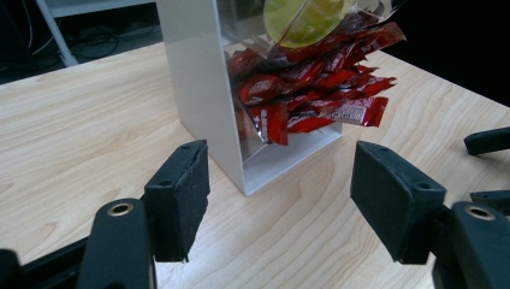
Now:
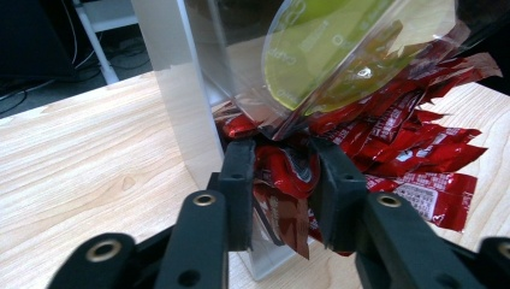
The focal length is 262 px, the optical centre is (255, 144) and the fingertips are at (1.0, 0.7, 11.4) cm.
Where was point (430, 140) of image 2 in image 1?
[363, 81]
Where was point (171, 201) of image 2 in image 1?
[172, 147]
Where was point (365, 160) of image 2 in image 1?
[321, 88]
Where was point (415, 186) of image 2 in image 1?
[353, 106]
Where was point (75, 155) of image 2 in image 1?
[79, 115]
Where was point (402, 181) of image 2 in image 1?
[345, 103]
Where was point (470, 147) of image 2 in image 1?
[387, 84]
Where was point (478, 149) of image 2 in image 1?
[390, 85]
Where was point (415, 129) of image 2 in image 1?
[354, 74]
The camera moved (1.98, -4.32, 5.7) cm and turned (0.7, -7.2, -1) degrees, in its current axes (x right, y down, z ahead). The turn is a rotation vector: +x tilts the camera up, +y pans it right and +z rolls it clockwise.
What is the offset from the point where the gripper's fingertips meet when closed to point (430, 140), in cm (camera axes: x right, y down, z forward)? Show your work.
Match in image 1: (363, 81)
Lens distortion: small
With the camera's turn undone = (363, 81) rotated by (-0.7, 7.2, 1) degrees = (405, 83)
Parallax in y = 83 - 140 = -57 px
Pixels from centre = 83 - 144 = -61 px
Depth = (focal length * move down - pixels from centre * move ahead) / parallax = (262 * (-4.32) - (-61) * 5.7) / (-57) = (-1131.84 - (-347.7)) / (-57) = -784.14 / (-57) = 13.8 cm
Right of the camera = (x - centre x) * depth / focal length = (430 - 255) * 13.8 / 262 = 9.2 cm
Down from the camera = (y - centre y) * depth / focal length = (140 - 144) * 13.8 / 262 = -0.2 cm
From the fingertips = (right, down, depth) - fingertips = (9.2, -0.2, 13.8) - (1.0, 0.7, 11.4) = (8.2, -0.9, 2.4) cm
Is that point where the fingertips would close? no
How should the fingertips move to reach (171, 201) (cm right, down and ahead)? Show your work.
Match in image 1: (172, 147)
Lens distortion: small
With the camera's turn undone = (172, 147) rotated by (-0.7, 7.2, 1) degrees = (207, 149)
Parallax in y = 149 - 201 = -52 px
Pixels from centre = 149 - 144 = 5 px
Depth = (focal length * move down - pixels from centre * move ahead) / parallax = (262 * (-4.32) - 5 * 5.7) / (-52) = (-1131.84 - 28.5) / (-52) = -1160.34 / (-52) = 22.3 cm
Right of the camera = (x - centre x) * depth / focal length = (171 - 255) * 22.3 / 262 = -7.1 cm
Down from the camera = (y - centre y) * depth / focal length = (201 - 144) * 22.3 / 262 = 4.9 cm
From the fingertips = (right, down, depth) - fingertips = (-7.1, 4.9, 22.3) - (1.0, 0.7, 11.4) = (-8.1, 4.2, 10.9) cm
Is that point where the fingertips would close? no
